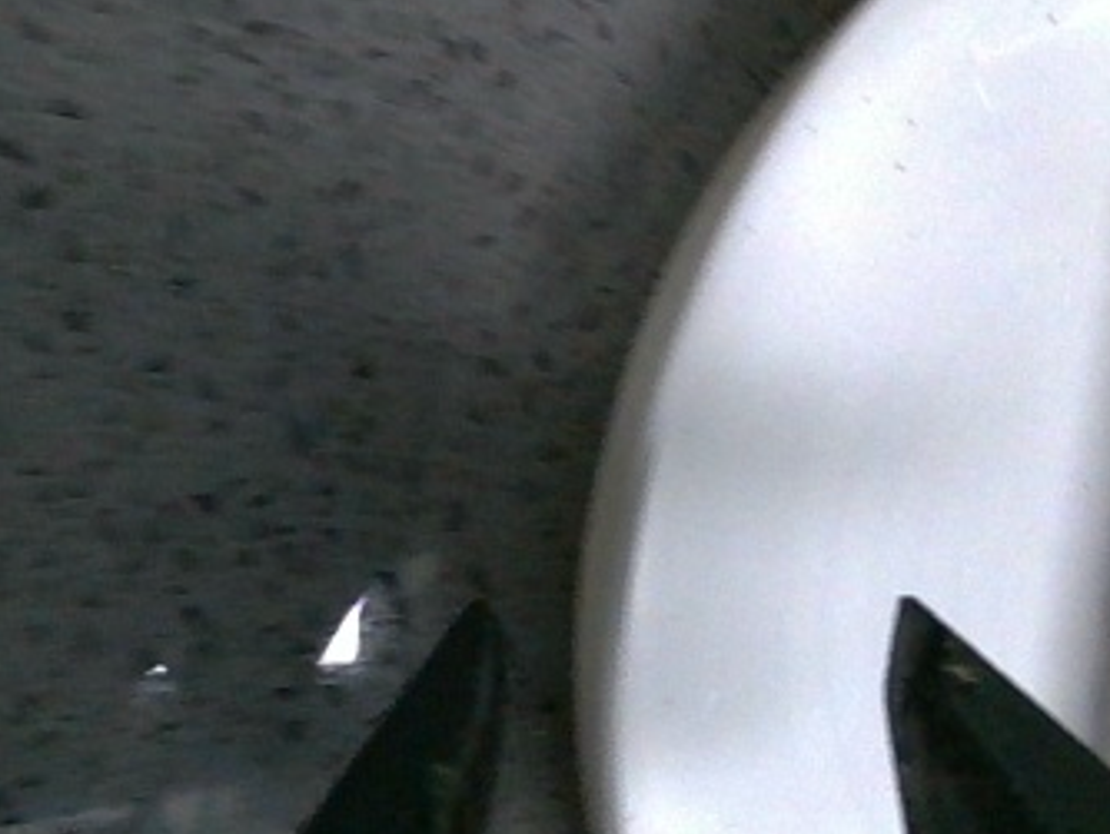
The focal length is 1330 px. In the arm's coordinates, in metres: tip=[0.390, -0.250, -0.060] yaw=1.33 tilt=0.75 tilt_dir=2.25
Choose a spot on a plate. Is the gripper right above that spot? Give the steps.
Plate: pixel (942, 353)
Spot straight below the gripper: (503, 605)
Offset right in the picture ≈ 0.051 m
Offset up in the picture ≈ 0.027 m
Picture right, in the arm's axes = (cos(yaw), sin(yaw)) = (cos(1.33), sin(1.33)) = (0.238, 0.971)
Picture up, in the arm's axes = (-sin(yaw), cos(yaw)) = (-0.971, 0.238)
Move = offset right × picture right + offset up × picture up = 0.051 × (0.238, 0.971) + 0.027 × (-0.971, 0.238) = (-0.014, 0.056) m
New position = tip + move = (0.390, -0.250) + (-0.014, 0.056) = (0.376, -0.194) m
Distance to move = √((-0.014)² + 0.056²) = 0.058 m
Lined up (within 0.02 m)? 0.058 ≥ 0.02, so no
